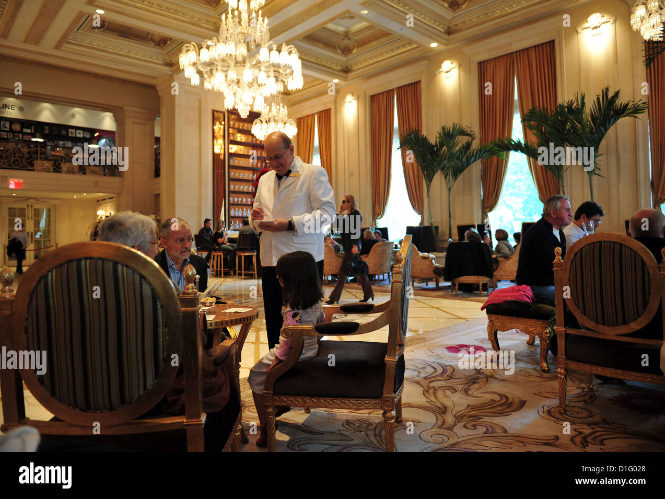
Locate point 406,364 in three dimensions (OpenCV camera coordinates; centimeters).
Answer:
(53, 82, 319)

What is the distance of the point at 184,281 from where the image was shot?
7.95ft

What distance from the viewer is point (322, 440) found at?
200 centimetres

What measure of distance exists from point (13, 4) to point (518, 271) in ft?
31.8

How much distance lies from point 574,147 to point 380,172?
5021 millimetres

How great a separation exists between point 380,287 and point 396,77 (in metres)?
5.67

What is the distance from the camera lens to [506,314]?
3223 mm

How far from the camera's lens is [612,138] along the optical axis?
7600 mm

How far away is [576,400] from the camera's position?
96.1 inches

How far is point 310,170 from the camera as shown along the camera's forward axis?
8.64ft

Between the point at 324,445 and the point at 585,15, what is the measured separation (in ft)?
29.3

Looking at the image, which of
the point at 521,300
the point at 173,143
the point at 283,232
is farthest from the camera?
the point at 173,143

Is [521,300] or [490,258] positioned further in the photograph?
[490,258]

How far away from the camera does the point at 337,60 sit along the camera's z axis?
36.5 feet

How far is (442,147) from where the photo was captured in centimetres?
905

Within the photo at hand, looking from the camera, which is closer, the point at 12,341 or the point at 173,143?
the point at 12,341

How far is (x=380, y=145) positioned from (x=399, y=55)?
211 centimetres

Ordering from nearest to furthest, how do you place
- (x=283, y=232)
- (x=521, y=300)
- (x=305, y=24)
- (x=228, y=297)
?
(x=283, y=232) < (x=521, y=300) < (x=228, y=297) < (x=305, y=24)

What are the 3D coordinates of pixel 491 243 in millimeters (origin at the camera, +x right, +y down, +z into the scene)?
(3088, -121, 8712)

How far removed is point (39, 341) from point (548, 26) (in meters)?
9.64

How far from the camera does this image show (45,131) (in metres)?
15.5

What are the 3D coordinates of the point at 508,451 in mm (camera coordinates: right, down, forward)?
(719, 828, 1841)

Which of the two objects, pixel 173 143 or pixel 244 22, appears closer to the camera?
pixel 244 22
